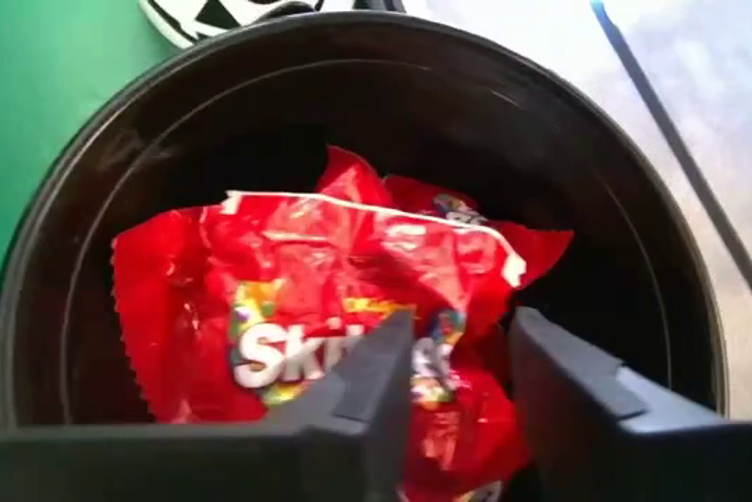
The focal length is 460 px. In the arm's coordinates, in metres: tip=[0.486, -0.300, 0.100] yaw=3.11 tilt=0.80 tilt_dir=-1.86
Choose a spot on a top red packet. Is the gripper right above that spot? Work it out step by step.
Top red packet: pixel (449, 301)
Spot straight below the gripper: (465, 332)
Offset right in the picture ≈ -0.005 m
Offset up in the picture ≈ 0.007 m
Picture right, in the arm's axes = (cos(yaw), sin(yaw)) = (cos(3.11), sin(3.11)) = (-1.000, 0.032)
Picture up, in the arm's axes = (-sin(yaw), cos(yaw)) = (-0.032, -1.000)
Move = offset right · picture right + offset up · picture up = -0.005 · (-1.000, 0.032) + 0.007 · (-0.032, -1.000) = (0.005, -0.007) m
New position = tip + move = (0.486, -0.300) + (0.005, -0.007) = (0.491, -0.307) m
Distance to move = √(0.005² + (-0.007)²) = 0.009 m
Lined up (within 0.02 m)? 0.009 < 0.02, so yes
